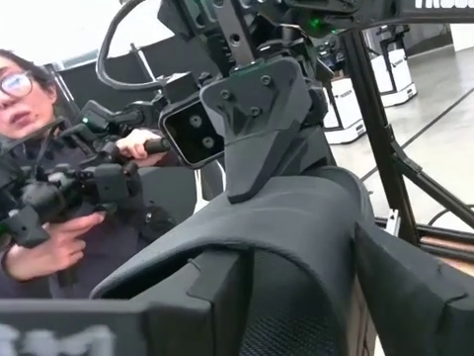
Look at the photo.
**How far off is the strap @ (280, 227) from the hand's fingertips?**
13 mm, roughly.

